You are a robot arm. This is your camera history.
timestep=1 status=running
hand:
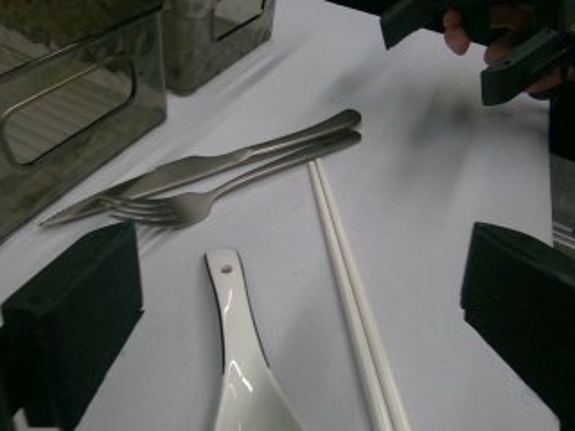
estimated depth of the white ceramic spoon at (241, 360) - 15.8 cm
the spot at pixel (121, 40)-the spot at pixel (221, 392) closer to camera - the spot at pixel (221, 392)
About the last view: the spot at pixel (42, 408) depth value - 6.3 cm
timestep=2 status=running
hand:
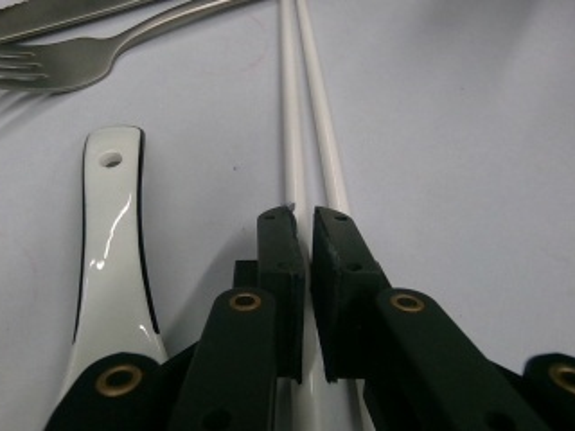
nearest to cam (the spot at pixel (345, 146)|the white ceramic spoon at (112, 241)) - the white ceramic spoon at (112, 241)
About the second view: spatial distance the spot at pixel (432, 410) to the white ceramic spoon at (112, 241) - 8.1 cm
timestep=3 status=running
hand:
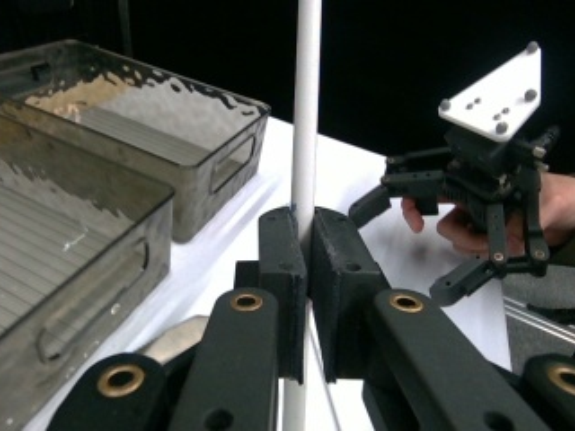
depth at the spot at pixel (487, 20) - 80.2 cm
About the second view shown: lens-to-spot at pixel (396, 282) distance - 11.6 cm
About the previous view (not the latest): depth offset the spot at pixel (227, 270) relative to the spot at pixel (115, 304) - 2.7 cm
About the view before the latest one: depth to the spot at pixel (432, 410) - 4.9 cm
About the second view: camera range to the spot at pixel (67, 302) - 10.1 cm
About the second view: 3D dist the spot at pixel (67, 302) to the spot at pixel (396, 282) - 9.2 cm
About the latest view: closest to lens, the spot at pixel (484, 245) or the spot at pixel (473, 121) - the spot at pixel (473, 121)
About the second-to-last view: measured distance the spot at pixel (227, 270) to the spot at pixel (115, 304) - 3.4 cm
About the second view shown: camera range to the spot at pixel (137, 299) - 9.2 cm
